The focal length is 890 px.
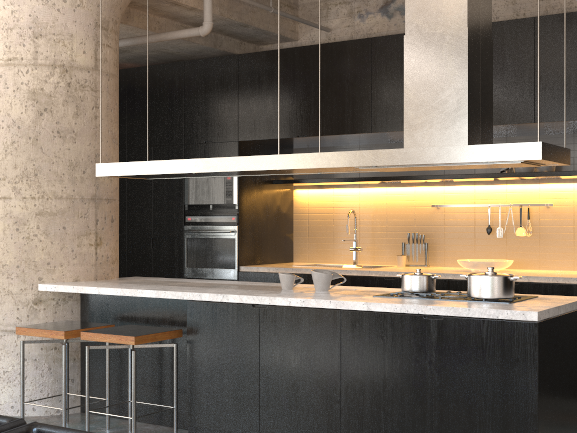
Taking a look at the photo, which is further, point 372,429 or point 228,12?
point 228,12

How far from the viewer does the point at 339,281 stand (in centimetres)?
803

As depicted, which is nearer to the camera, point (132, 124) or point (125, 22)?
point (125, 22)

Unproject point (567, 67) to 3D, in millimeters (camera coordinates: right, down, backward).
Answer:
(2176, -1162, -6946)

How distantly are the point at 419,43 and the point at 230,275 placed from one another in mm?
4244

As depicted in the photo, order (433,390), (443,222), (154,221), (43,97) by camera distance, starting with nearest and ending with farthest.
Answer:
(433,390) < (43,97) < (443,222) < (154,221)

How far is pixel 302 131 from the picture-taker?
8250mm

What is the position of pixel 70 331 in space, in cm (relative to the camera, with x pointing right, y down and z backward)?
(-138, 73, -558)

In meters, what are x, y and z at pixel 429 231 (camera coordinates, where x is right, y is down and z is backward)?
(1.37, 0.15, -8.65)

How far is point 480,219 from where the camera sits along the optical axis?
838 cm

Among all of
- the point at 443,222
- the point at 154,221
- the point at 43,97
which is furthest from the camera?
the point at 154,221

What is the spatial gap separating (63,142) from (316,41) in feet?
12.5

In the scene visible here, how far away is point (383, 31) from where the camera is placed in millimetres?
8946

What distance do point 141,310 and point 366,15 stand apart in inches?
172

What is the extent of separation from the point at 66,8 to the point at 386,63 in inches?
112

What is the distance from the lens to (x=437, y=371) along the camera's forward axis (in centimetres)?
457

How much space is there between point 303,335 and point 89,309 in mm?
2043

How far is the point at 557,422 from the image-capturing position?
457 centimetres

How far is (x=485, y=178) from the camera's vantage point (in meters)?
7.96

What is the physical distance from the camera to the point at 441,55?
4.87 meters

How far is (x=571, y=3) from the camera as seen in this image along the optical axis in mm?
7950

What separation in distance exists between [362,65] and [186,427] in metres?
3.67
